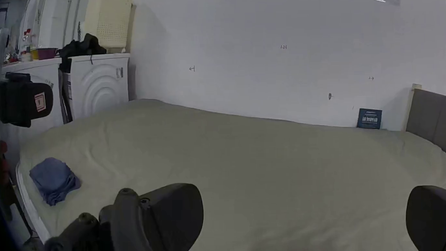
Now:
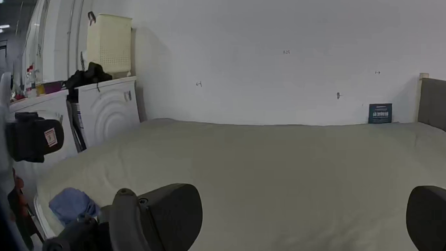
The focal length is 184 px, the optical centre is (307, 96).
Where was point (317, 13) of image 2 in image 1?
[319, 12]
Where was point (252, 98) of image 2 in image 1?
[243, 89]
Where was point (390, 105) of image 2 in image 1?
[379, 112]
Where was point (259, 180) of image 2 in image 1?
[243, 170]
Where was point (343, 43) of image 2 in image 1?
[341, 45]
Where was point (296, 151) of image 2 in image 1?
[283, 146]
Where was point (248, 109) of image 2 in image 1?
[239, 99]
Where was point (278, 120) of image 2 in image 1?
[267, 113]
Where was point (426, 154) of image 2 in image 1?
[411, 162]
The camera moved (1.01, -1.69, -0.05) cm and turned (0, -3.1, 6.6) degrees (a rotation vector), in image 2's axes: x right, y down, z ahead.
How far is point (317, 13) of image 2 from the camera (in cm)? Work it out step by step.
Same point in image 1: (319, 12)
Lens distortion: too large to triangulate
Estimated depth ≈ 112.0 cm
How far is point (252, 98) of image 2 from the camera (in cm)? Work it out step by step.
Same point in image 1: (243, 89)
Lens distortion: small
With the camera's turn undone = (243, 89) rotated by (0, 3.1, -6.6) degrees = (254, 96)
Shift in x = 254 - 252 = 2 px, too small to triangulate
Estimated depth ≈ 120.0 cm
